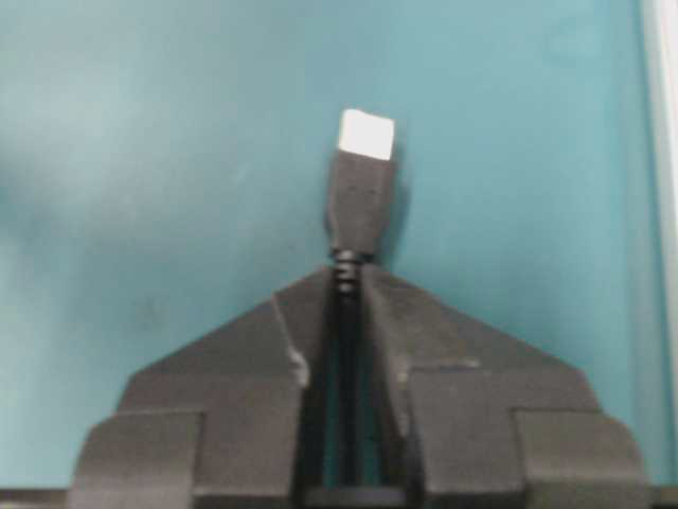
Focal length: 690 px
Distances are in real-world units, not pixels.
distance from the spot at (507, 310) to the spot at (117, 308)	0.087 meters
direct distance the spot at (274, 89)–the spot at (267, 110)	0.006 meters
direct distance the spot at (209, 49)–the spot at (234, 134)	0.025 meters
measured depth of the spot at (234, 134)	0.167 meters
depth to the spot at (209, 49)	0.175 meters
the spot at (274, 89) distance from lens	0.172 meters
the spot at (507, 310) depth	0.157 meters
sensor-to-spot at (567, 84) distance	0.178 meters
